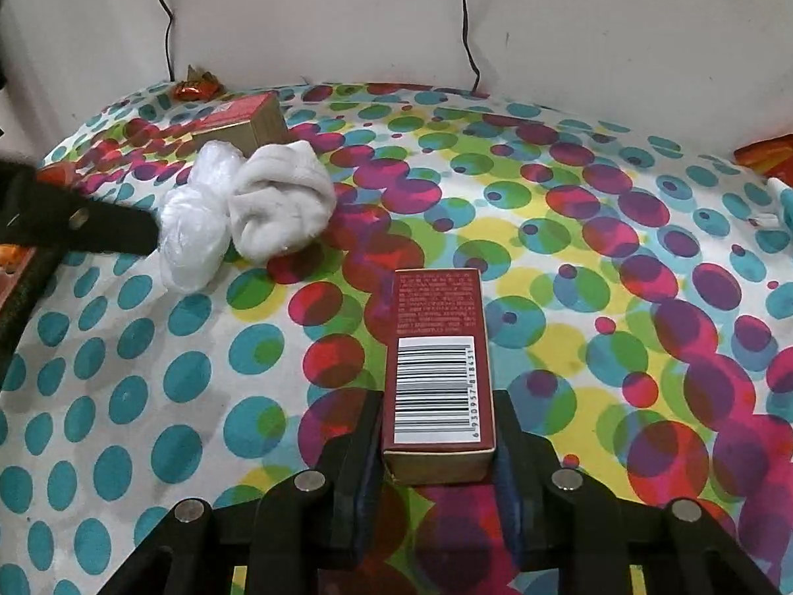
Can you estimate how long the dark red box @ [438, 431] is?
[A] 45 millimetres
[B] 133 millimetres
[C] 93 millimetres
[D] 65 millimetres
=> [D]
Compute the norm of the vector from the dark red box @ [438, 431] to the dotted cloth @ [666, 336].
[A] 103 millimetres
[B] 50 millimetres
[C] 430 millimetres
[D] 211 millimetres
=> [A]
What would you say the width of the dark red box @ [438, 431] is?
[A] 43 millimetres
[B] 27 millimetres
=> [B]
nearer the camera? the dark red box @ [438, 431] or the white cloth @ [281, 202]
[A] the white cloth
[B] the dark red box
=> [B]
